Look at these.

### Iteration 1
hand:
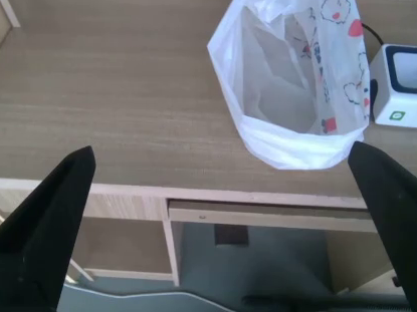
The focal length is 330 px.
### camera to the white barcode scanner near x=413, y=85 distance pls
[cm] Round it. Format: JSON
{"value_cm": 48}


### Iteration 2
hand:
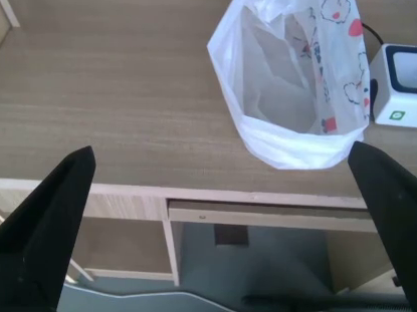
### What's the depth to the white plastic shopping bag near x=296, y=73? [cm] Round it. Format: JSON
{"value_cm": 55}

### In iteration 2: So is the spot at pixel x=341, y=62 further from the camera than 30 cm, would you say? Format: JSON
{"value": true}

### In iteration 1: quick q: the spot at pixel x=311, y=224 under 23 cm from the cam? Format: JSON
{"value": false}


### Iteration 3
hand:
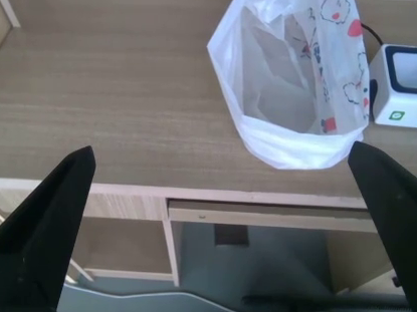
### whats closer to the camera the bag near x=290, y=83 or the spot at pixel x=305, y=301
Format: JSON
{"value": "bag near x=290, y=83"}

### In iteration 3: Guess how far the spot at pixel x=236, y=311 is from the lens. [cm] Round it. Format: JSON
{"value_cm": 97}

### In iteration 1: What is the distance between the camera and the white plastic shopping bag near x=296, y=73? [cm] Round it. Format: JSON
{"value_cm": 55}

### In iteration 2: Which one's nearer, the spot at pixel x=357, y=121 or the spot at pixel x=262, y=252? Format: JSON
{"value": "spot at pixel x=357, y=121"}

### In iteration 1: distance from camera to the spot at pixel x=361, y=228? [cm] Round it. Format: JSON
{"value_cm": 56}

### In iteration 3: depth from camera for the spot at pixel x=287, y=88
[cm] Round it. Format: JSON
{"value_cm": 53}

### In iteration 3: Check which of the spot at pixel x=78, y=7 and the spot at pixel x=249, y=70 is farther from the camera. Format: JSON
{"value": "spot at pixel x=78, y=7"}

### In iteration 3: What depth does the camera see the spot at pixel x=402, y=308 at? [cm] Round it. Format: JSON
{"value_cm": 103}

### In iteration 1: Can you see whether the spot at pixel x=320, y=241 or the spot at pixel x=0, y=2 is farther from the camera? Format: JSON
{"value": "spot at pixel x=320, y=241"}

